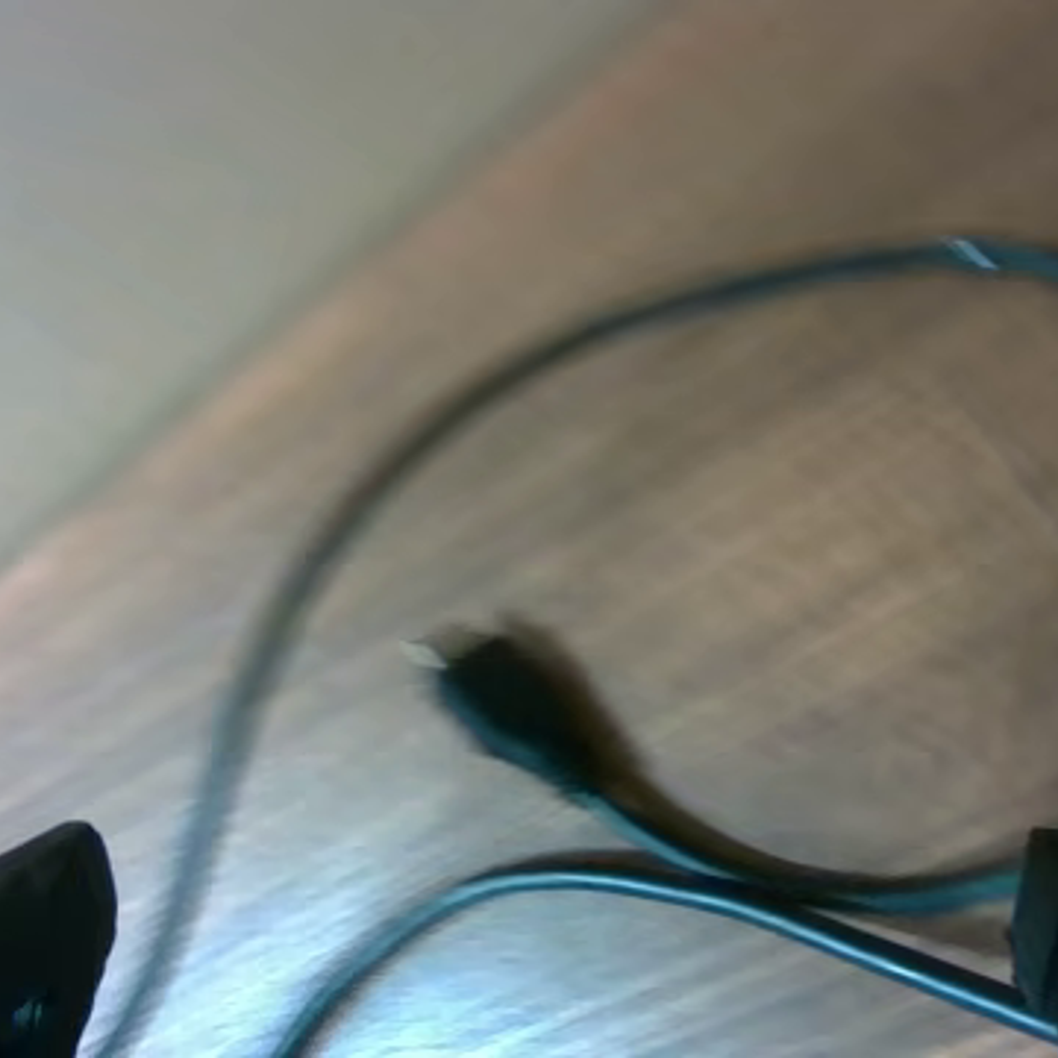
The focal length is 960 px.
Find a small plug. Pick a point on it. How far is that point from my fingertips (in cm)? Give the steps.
Where the fingertips would meet: at (575, 876), depth ≈ 9.5 cm
Small plug: at (506, 692), depth ≈ 21.5 cm
Ahead = object depth − fingertip depth = 21.5 − 9.5 = 12.0 cm
Right of the fingertips ≈ -1.6 cm
Down from the fingertips ≈ 0.2 cm
Straight-line distance = √(ahead² + right² + down²) = √(12.0² + (-1.6)² + 0.2²) = 12.1 cm
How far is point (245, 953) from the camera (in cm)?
22.9
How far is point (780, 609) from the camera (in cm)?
19.1
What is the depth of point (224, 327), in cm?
29.9
